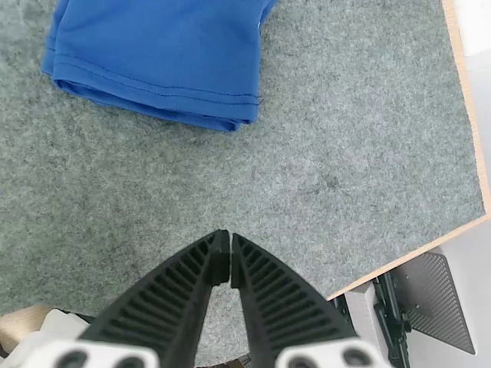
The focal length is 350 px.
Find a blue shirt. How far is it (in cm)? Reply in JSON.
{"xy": [161, 53], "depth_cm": 24.3}
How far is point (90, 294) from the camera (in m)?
0.252
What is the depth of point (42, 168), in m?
0.241
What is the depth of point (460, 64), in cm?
37.8
